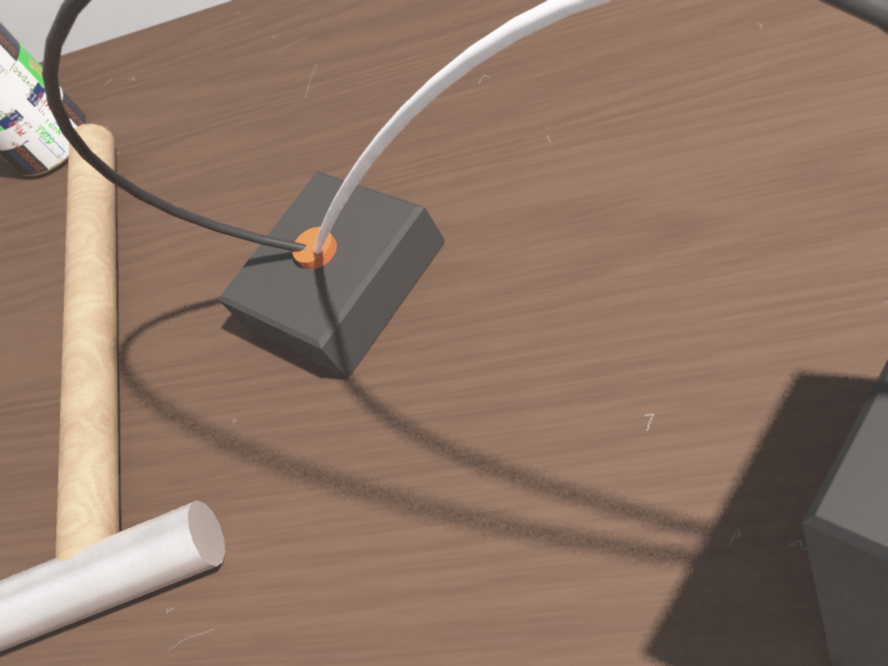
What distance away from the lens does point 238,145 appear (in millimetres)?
535

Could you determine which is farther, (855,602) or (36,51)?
(36,51)

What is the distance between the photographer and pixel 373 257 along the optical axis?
0.41m

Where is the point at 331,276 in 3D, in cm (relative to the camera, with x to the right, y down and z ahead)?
(-4.7, -2.4, 41.8)

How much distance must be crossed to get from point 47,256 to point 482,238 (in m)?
0.26

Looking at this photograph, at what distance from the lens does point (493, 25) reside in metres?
0.51

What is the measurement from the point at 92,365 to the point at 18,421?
6.3 centimetres

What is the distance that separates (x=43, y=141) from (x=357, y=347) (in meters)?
0.27

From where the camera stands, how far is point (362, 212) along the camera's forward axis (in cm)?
43.1

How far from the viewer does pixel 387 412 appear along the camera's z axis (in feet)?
1.33

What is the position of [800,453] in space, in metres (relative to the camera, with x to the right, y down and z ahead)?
(0.120, 0.041, 0.333)

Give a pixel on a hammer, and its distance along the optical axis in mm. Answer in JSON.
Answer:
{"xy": [92, 446], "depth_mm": 424}

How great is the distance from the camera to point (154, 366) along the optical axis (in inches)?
18.45

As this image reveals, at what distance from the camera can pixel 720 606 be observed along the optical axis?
0.32 m

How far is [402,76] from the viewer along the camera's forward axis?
0.52 metres

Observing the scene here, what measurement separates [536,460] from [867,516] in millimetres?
179

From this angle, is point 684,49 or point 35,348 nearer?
point 684,49

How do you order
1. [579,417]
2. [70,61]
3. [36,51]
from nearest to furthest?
[579,417], [70,61], [36,51]
